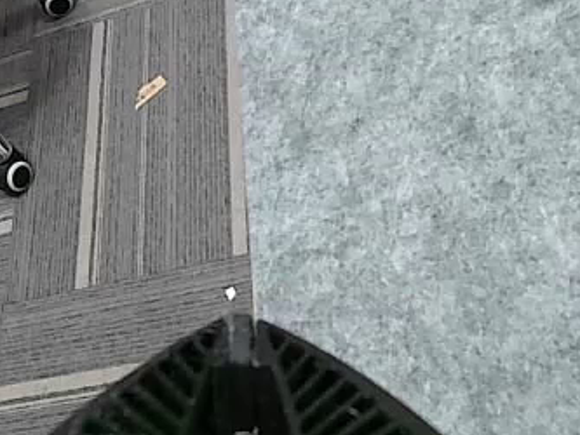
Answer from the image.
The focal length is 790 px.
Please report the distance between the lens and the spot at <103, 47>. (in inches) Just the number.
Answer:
35.4
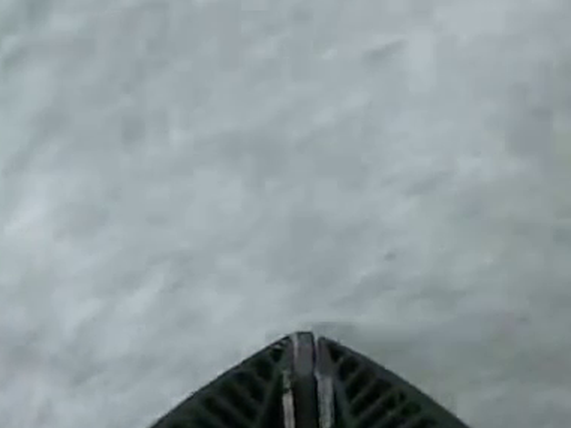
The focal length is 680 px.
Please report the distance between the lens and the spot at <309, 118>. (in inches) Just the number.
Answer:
4.8
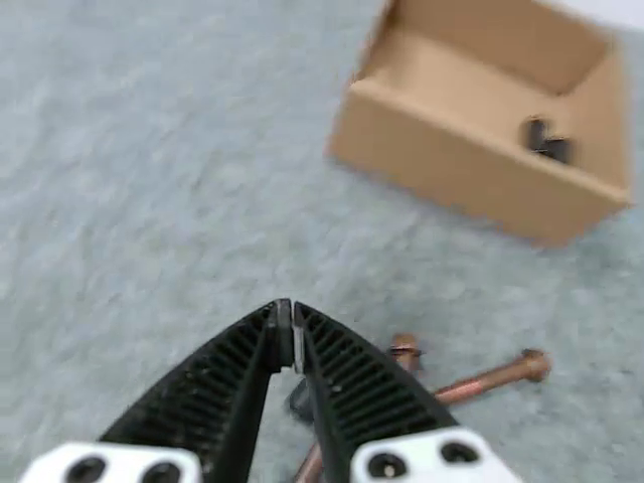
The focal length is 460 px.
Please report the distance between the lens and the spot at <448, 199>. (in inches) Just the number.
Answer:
11.9
